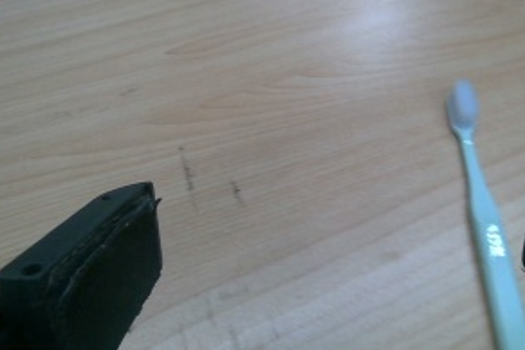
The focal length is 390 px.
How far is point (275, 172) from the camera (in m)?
0.20
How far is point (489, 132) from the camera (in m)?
0.21
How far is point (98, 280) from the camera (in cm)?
6.7
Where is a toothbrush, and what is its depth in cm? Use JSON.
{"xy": [515, 347], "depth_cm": 15.0}
